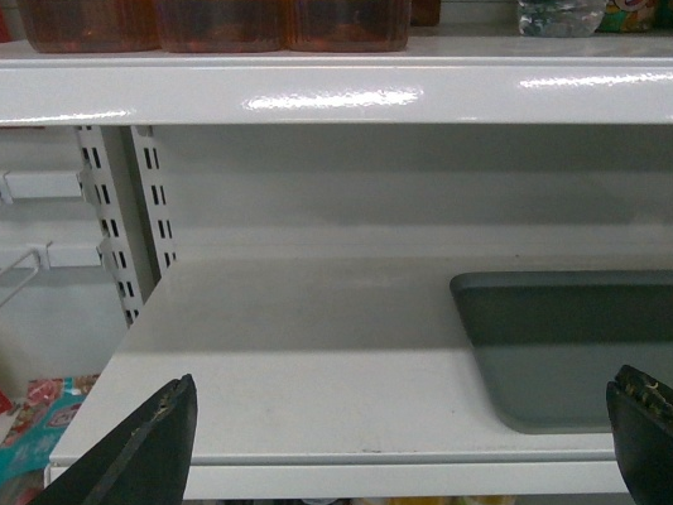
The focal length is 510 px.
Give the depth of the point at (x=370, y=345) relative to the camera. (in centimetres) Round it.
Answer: approximately 52 centimetres
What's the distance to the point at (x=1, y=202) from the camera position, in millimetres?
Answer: approximately 635 millimetres
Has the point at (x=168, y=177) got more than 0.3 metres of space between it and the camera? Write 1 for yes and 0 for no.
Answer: 1
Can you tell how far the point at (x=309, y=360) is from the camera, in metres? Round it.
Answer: approximately 0.50 metres
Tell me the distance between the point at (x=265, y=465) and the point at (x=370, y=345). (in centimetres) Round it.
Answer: approximately 17 centimetres
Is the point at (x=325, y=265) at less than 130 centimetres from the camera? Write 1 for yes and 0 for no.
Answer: 1
